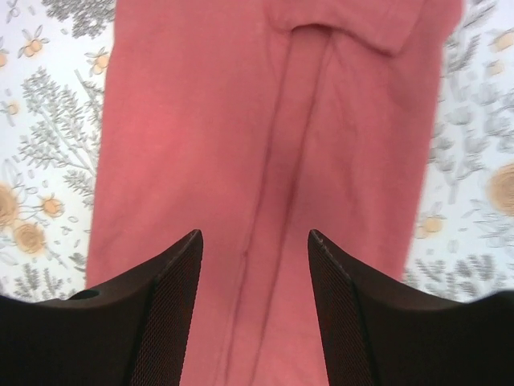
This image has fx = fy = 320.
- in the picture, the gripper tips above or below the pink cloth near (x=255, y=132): below
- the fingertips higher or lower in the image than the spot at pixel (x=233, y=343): higher
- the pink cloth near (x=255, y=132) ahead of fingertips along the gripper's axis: 116 millimetres
